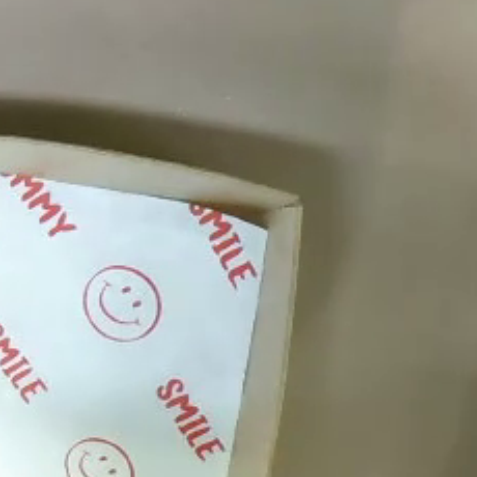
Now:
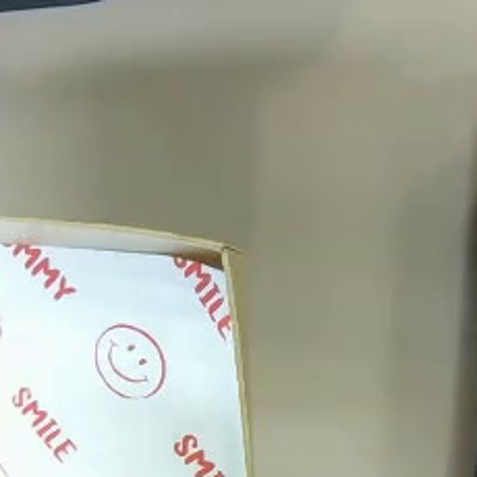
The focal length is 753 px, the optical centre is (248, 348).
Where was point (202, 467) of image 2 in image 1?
moved
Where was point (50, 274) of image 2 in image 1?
moved
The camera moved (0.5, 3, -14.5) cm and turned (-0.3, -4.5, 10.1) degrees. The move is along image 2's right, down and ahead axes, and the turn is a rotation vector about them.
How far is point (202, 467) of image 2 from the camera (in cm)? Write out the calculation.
Same point in image 1: it moved, so can't triangulate
Depth by eye: about 15.4 cm
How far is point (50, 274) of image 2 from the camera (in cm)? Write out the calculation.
Same point in image 1: it moved, so can't triangulate
Depth by eye: about 14.6 cm
